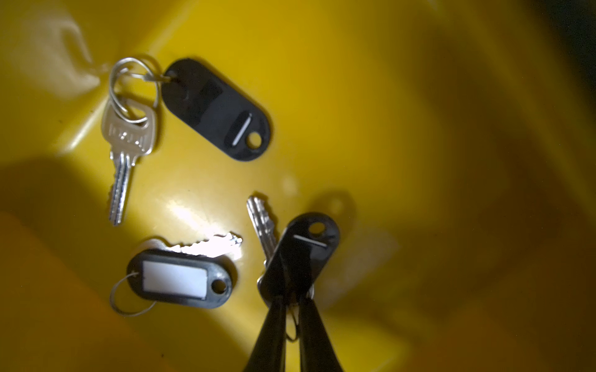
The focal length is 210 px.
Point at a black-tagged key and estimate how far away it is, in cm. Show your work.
Location: (201, 99)
Edges: (165, 72), (266, 148)
Apparent size = √((266 − 165)² + (148 − 72)²) = 126 px
Physical size ≈ 4.9 cm
Depth = focal length × physical size / apparent size = 210 × 4.9 / 126 = 8.2 cm
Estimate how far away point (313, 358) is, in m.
0.062
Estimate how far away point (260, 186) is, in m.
0.093
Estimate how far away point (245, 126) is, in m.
0.086
